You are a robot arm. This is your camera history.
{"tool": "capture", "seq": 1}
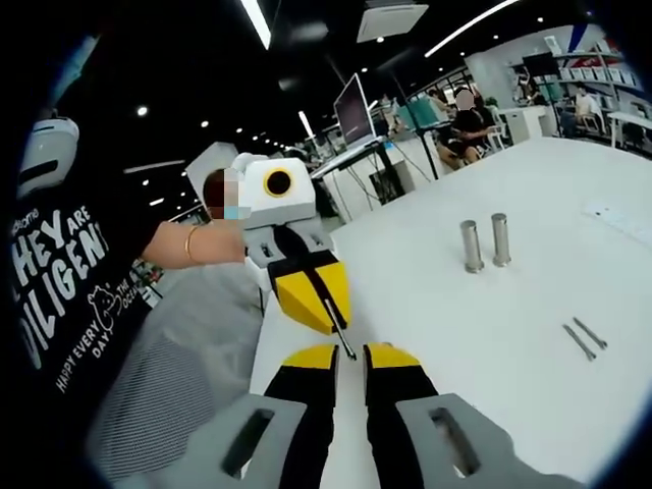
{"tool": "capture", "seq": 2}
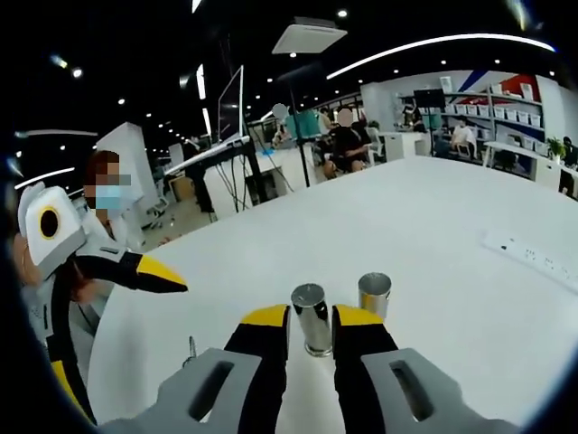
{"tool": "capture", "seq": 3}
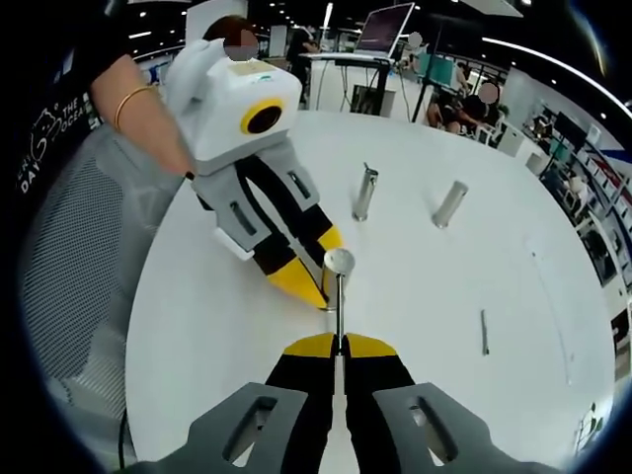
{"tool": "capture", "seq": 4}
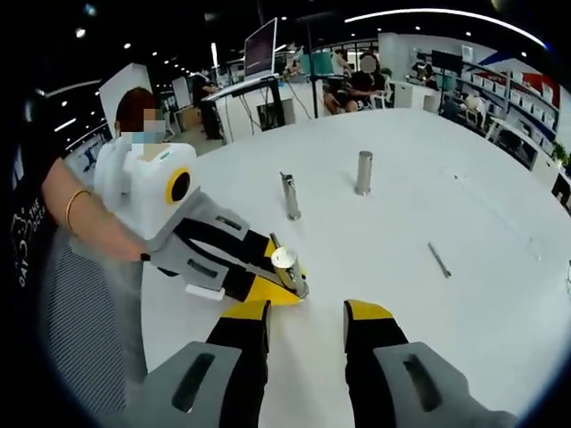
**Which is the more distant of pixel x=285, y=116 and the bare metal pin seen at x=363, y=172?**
pixel x=285, y=116

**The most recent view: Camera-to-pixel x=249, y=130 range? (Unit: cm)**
187.7

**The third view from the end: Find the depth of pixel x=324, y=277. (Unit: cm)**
20.5

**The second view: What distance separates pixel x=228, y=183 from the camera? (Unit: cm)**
182.4

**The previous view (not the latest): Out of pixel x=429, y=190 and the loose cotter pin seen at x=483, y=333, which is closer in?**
loose cotter pin seen at x=483, y=333

